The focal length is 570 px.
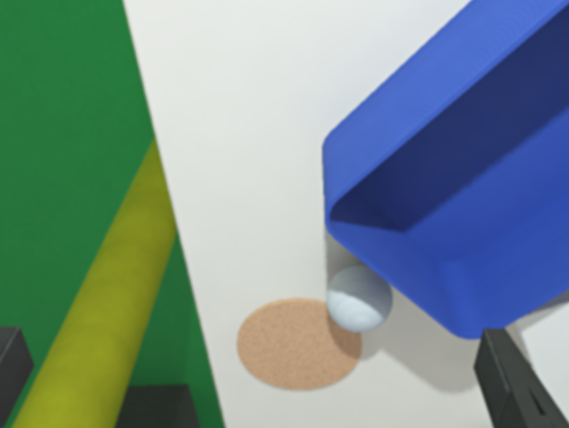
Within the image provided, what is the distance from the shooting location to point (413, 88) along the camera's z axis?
27.4cm

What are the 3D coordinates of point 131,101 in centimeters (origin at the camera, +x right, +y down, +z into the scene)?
(-30.2, -22.1, 114.7)

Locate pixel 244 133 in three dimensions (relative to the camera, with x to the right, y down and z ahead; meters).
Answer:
(-0.023, -0.045, 0.329)

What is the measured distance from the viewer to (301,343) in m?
0.415

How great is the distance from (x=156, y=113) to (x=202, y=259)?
0.340ft

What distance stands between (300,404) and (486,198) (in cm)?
22.8

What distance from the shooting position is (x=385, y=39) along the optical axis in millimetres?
298

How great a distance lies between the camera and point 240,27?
0.297 m

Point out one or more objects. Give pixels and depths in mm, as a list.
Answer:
- bin [541, 124]: 317 mm
- coaster [296, 345]: 416 mm
- ball [359, 299]: 345 mm

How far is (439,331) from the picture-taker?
0.410 metres

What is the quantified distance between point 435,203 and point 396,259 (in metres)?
0.052

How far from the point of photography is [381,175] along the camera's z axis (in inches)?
13.30

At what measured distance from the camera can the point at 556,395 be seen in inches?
14.46

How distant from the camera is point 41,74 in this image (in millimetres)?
1123
